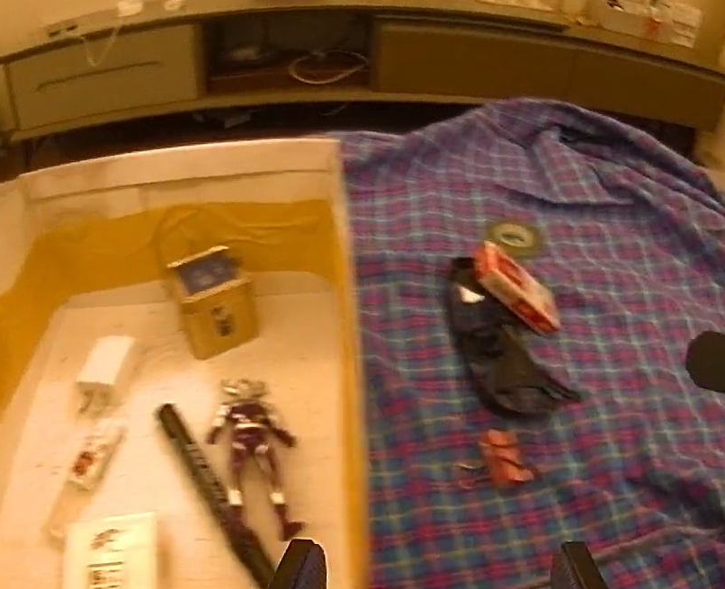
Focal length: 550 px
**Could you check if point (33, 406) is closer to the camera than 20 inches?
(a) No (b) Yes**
(b) Yes

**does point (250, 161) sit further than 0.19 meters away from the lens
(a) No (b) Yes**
(b) Yes

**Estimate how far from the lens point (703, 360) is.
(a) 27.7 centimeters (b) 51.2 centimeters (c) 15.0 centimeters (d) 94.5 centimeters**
(c) 15.0 centimeters

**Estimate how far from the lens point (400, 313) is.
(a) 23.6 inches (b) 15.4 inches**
(b) 15.4 inches

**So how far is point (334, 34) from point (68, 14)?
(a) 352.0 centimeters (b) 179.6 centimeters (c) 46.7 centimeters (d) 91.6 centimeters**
(d) 91.6 centimeters

